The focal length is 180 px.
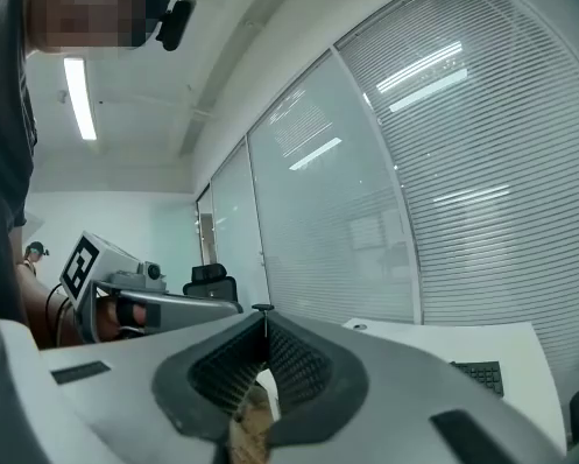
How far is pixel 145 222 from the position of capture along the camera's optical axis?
2301 millimetres

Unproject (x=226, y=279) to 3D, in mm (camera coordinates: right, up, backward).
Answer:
(-577, -445, -1546)

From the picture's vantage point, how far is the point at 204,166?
2.370m

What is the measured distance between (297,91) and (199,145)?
219.0 cm

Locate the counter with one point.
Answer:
[444,336]

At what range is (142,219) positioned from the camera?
228.3 cm

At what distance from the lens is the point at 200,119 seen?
213.2 centimetres

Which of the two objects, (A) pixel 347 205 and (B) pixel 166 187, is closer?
(A) pixel 347 205

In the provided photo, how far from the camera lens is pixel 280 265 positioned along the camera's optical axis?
50.04 inches

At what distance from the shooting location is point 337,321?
95.0cm

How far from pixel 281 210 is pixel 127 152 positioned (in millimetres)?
3231

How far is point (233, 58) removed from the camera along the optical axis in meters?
1.499

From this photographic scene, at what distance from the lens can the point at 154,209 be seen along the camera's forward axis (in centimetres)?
240.6

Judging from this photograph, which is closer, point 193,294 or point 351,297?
point 351,297

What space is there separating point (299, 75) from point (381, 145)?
85.3 cm

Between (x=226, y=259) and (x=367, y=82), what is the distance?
1.997 meters

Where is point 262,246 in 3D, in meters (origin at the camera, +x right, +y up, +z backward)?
(-0.216, -0.120, -1.412)
